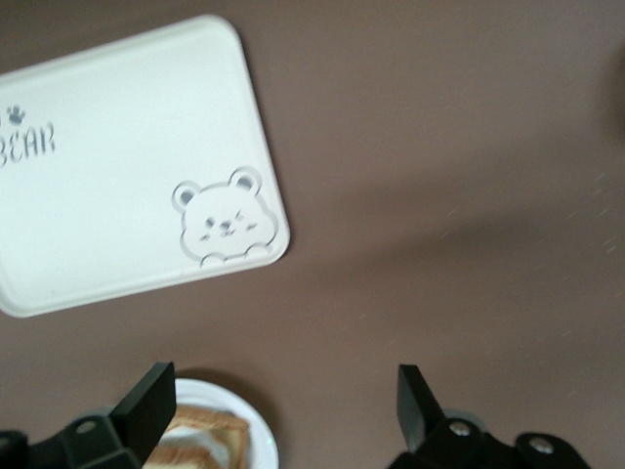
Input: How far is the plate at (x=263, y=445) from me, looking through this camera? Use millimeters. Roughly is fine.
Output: 475 millimeters.
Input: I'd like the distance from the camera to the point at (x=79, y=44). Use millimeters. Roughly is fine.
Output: 406 millimeters.
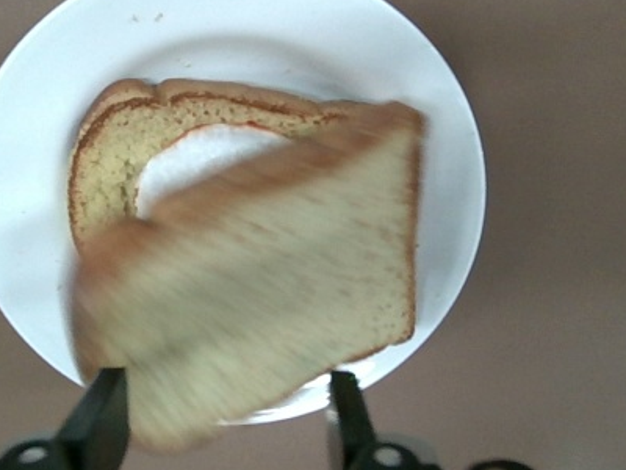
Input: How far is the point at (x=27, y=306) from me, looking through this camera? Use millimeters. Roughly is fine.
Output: 265 millimeters.
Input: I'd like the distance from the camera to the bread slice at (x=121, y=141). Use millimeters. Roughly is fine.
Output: 242 millimeters.
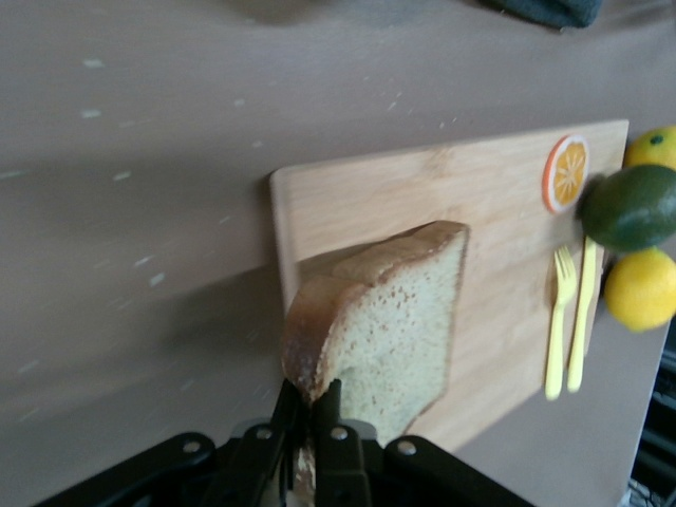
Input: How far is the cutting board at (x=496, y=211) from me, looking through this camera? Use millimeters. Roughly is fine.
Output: 273 millimeters.
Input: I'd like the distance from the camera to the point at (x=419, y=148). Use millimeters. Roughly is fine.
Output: 235 millimeters.
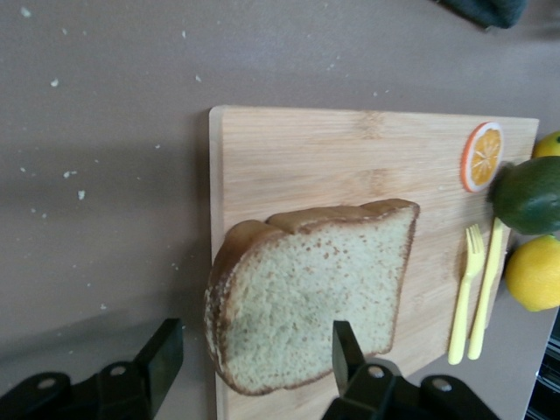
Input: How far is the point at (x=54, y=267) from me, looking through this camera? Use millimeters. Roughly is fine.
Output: 147 millimeters.
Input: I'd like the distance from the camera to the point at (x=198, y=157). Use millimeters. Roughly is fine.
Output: 169 millimeters.
